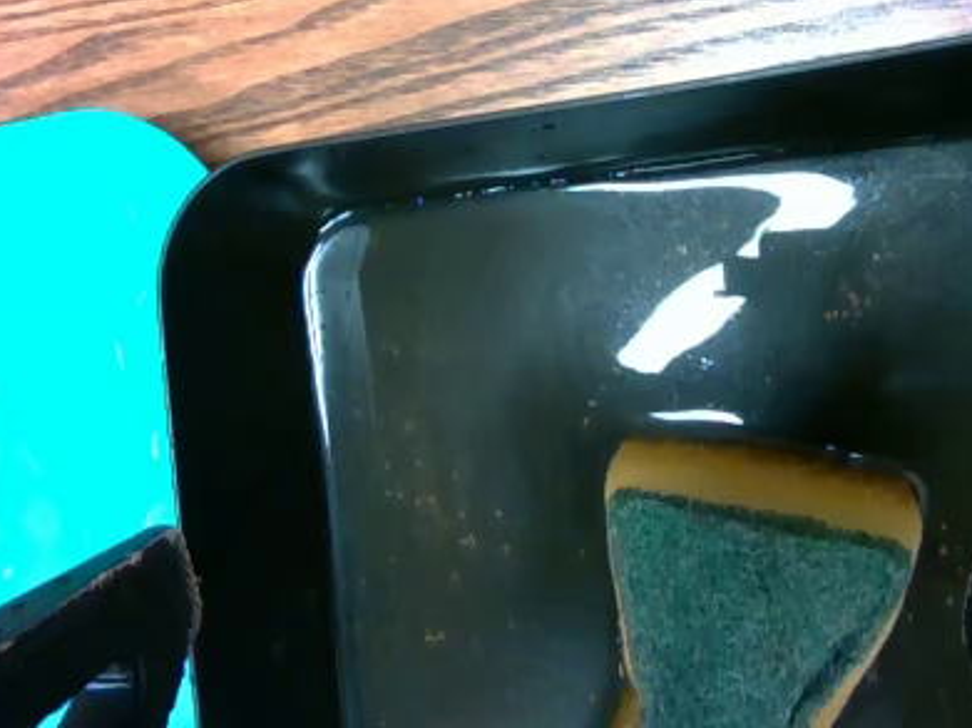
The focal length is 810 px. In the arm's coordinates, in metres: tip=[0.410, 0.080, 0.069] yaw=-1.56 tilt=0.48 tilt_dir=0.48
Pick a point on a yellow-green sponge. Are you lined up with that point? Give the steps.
Yellow-green sponge: at (756, 577)
Going straight down, the gripper lands at: (643, 471)
Error right in the picture ≈ 0.021 m
Error up in the picture ≈ -0.015 m
Picture right, in the arm's axes = (cos(yaw), sin(yaw)) = (cos(-1.56), sin(-1.56)) = (0.011, -1.000)
Picture up, in the arm's axes = (-sin(yaw), cos(yaw)) = (1.000, 0.011)
Move = error right * picture right + error up * picture up = 0.021 * (0.011, -1.000) + (-0.015) * (1.000, 0.011) = (-0.015, -0.021) m
Target = tip + move = (0.410, 0.080) + (-0.015, -0.021) = (0.395, 0.059) m
Length of the move = sqrt((-0.015)^2 + (-0.021)^2) = 0.026 m
Lined up (within 0.02 m)? 0.026 >= 0.02, so no
